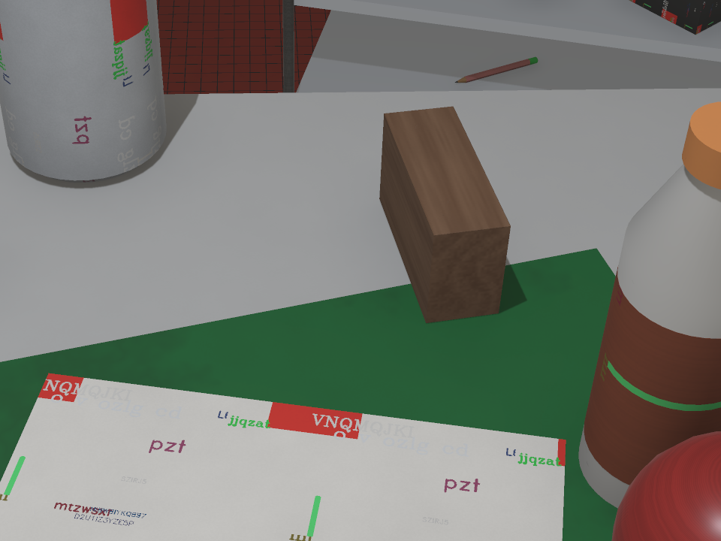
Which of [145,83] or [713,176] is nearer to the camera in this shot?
[713,176]

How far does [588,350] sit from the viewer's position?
560 millimetres

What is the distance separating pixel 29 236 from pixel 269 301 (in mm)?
118

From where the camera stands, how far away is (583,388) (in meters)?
0.543

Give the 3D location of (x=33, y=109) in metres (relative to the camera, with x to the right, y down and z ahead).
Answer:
(-0.149, -0.073, 0.603)

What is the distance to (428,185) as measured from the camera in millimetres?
560

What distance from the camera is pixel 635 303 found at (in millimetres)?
440

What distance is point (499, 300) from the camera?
0.569 meters

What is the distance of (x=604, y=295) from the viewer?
0.586m

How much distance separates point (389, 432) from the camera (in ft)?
1.711

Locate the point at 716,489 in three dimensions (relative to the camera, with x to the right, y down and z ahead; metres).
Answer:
(0.111, 0.068, 0.411)

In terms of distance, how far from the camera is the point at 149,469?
1.653ft

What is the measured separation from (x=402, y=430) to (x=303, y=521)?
5.9cm

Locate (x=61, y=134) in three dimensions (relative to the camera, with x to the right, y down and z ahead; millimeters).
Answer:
(-137, -63, 609)

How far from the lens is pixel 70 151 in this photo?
61.5cm

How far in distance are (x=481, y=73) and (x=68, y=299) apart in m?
1.146

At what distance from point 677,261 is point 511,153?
25.0 cm

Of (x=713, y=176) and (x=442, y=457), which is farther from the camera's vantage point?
(x=442, y=457)

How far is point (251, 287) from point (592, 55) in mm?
1212

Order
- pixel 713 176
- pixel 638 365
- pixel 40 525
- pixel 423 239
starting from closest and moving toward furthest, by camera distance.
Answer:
pixel 713 176 → pixel 638 365 → pixel 40 525 → pixel 423 239

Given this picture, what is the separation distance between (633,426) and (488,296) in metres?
0.115

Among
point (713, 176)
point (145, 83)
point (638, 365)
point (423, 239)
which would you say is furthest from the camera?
point (145, 83)
